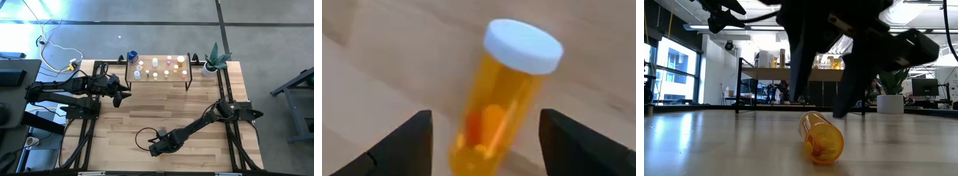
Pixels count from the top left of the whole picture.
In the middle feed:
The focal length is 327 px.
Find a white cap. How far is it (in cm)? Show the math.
Position in the image: (523, 45)
Edge pixels: (485, 32), (558, 61)
Size in pixels = sqrt((558 - 485)**2 + (61 - 32)**2) = 79 px
Physical size ~ 2.7 cm
Distance from the camera = focal length * physical size / size in pixels = 327 * 2.7 / 79 = 11.2 cm
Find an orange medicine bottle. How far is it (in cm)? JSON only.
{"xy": [499, 104], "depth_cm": 12.5}
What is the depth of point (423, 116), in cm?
10.0
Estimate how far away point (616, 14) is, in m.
0.112
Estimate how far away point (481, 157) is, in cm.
13.5
